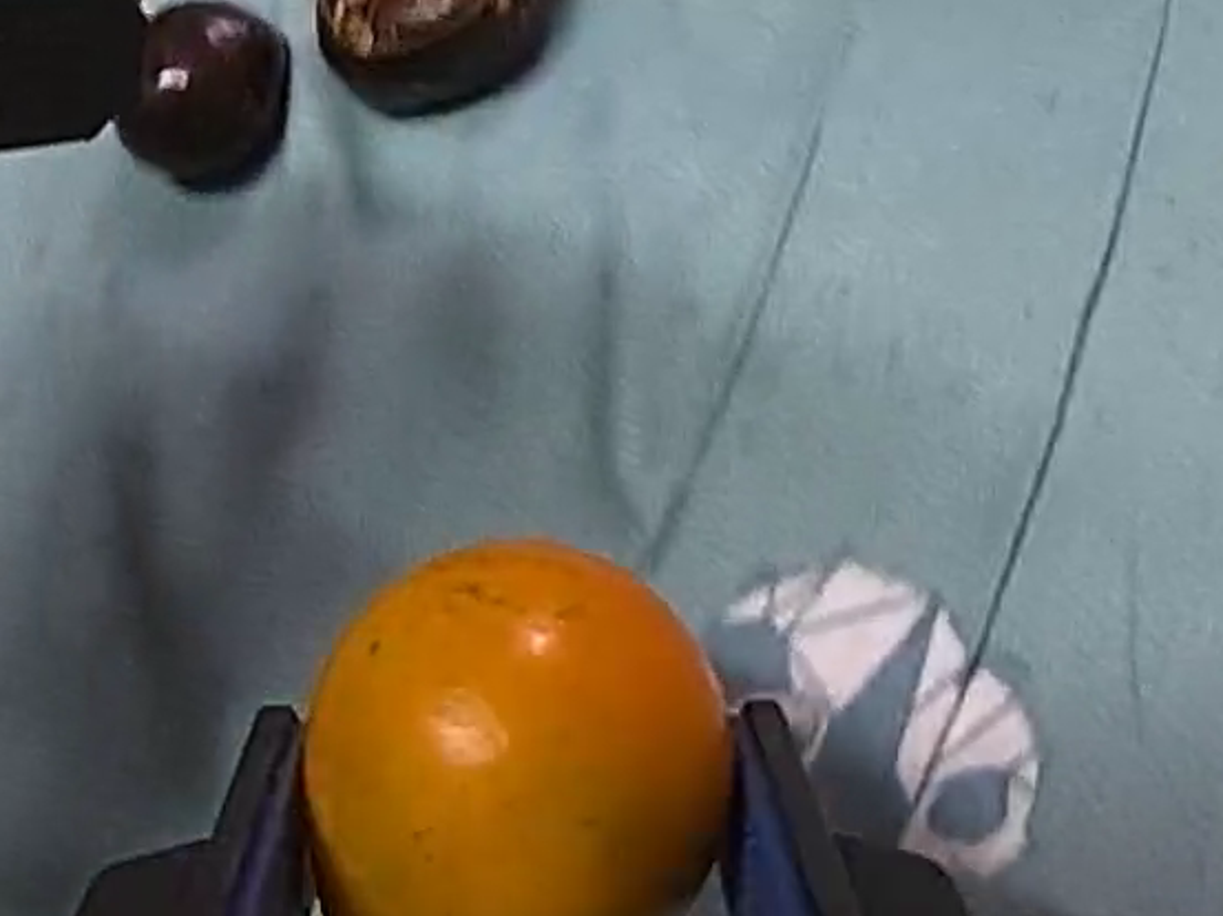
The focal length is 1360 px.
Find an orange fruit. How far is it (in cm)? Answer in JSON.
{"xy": [518, 806], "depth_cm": 10.1}
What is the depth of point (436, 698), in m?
0.105
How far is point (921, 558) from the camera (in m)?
0.159
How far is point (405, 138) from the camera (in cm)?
21.9
